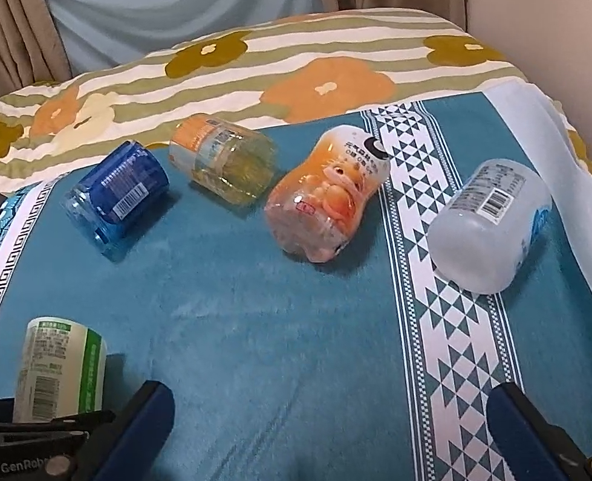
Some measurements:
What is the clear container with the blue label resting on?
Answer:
It is resting on the teal cloth with patterned bands.
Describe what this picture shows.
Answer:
Several plastic bottles or containers lie on a teal cloth with patterned bands, with dark gripper fingers at the bottom and a striped, flowered fabric behind.
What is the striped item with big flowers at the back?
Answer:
A fabric bed cover
Camera distance of the point at (492,265)?
Answer:
About 0.184 m.
